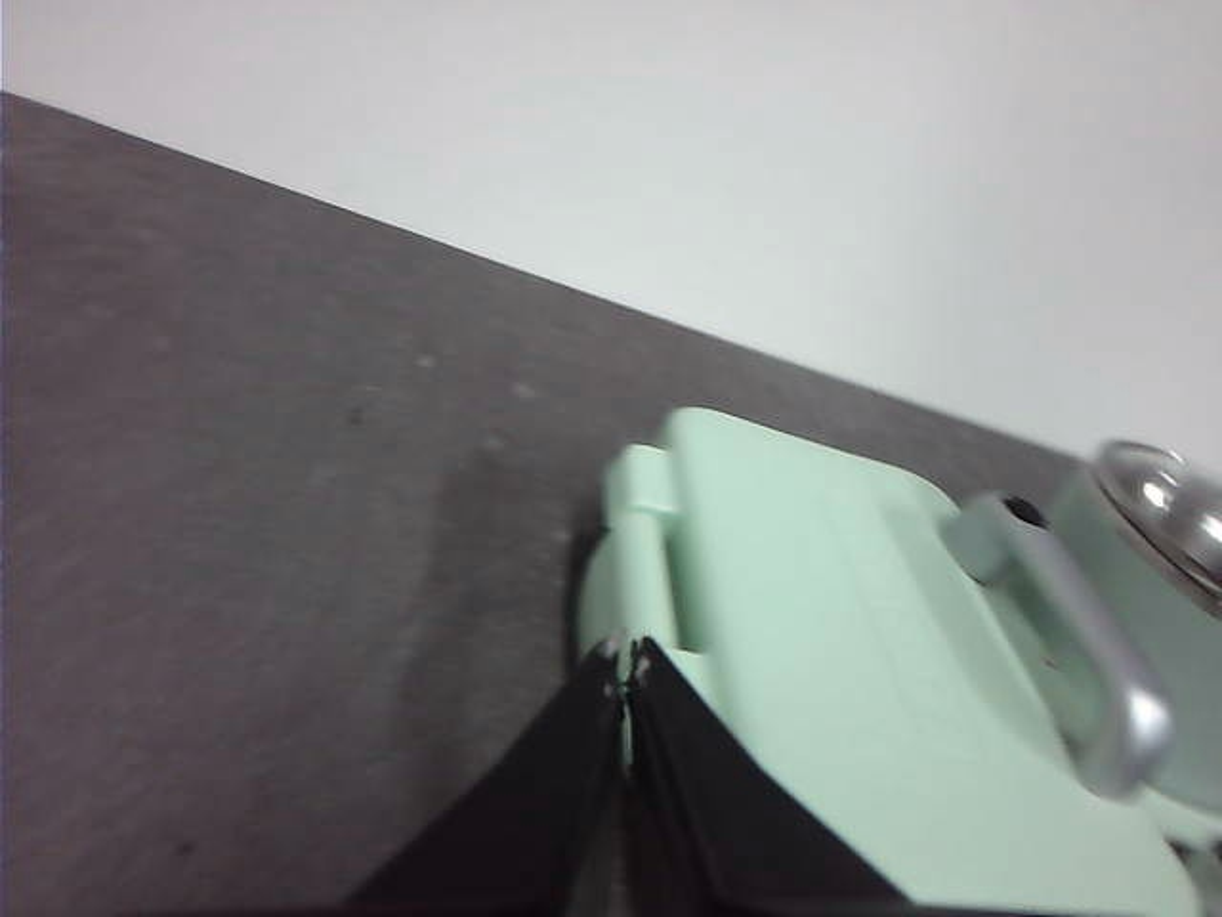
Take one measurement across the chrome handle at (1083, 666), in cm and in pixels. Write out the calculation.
True size ≈ 13.4 cm
Opposite edges: (985, 496), (1147, 777)
Size in pixels = √((1147 − 985)² + (777 − 496)²) = 324 px
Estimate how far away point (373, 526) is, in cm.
40.1
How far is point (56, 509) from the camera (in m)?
0.341
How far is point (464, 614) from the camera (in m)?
0.379
